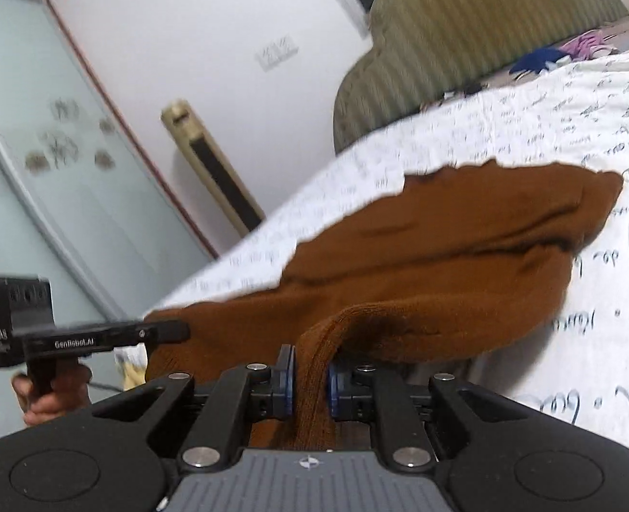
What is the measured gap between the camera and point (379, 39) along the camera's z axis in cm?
134.9

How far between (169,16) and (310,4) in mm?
651

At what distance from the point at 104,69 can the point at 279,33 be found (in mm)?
860

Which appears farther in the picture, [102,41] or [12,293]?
[102,41]

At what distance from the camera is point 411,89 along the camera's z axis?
1.423 m

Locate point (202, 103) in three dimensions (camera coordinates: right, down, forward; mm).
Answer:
(-501, -688, 1460)

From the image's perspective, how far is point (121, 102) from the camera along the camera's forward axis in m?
1.415

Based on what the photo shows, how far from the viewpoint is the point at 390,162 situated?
766 mm

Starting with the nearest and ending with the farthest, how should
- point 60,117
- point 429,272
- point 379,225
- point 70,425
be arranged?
point 70,425, point 429,272, point 379,225, point 60,117

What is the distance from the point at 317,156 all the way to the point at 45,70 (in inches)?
50.61

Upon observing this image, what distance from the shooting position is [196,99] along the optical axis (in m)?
1.450

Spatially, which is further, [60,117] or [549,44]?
[549,44]

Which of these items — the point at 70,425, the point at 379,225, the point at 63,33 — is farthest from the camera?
the point at 63,33

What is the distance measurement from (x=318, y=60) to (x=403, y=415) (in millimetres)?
1616

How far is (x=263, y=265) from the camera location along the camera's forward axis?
26.04 inches

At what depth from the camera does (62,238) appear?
2.666 ft

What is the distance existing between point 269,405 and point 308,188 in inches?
38.51

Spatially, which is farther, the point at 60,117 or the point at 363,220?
the point at 60,117

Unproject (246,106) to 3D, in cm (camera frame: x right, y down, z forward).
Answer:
(-29.7, -66.4, 147.9)

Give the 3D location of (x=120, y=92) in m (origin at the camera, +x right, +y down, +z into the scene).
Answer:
(-0.915, -0.784, 1.397)

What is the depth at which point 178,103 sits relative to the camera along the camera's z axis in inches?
50.38

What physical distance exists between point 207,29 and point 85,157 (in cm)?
78.2

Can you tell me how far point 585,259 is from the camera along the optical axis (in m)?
0.248
